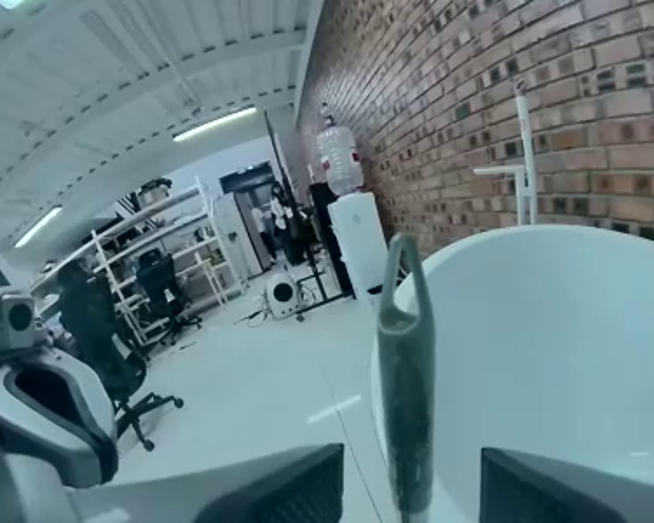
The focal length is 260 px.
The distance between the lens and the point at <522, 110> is 46.6 centimeters.
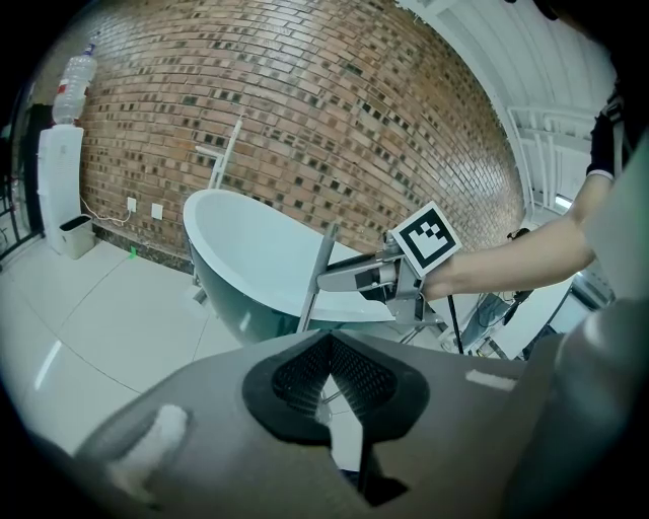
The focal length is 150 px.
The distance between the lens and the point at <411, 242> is 16.1 centimeters.
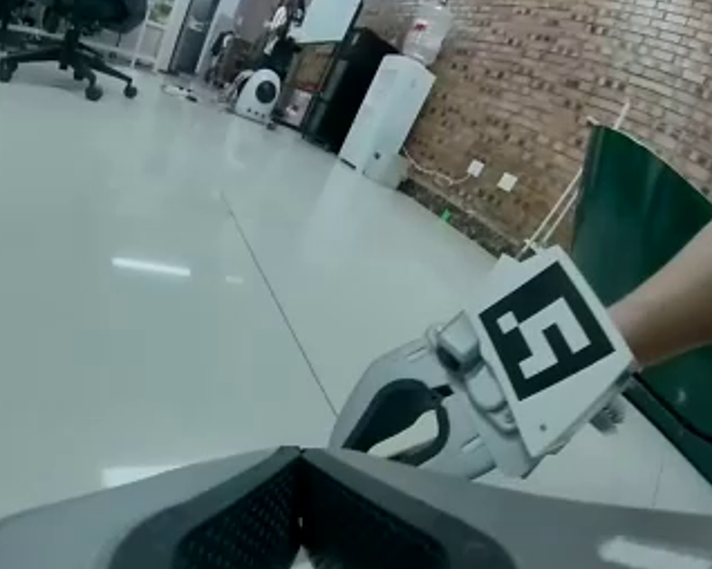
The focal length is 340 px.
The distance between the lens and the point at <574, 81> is 158.8 centimeters.
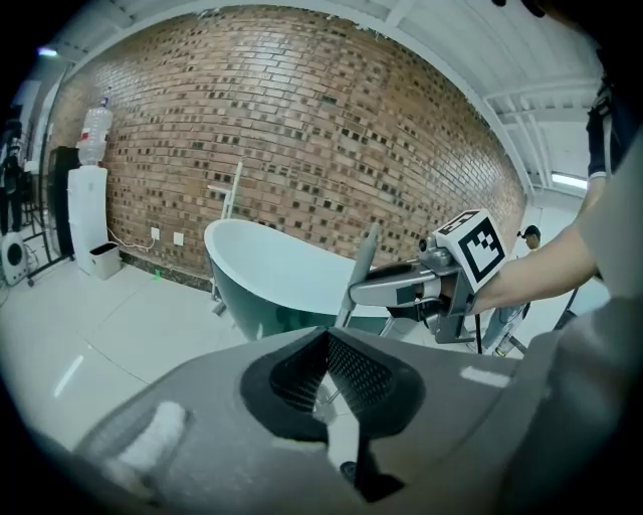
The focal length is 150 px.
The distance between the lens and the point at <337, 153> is 86.5 centimeters.
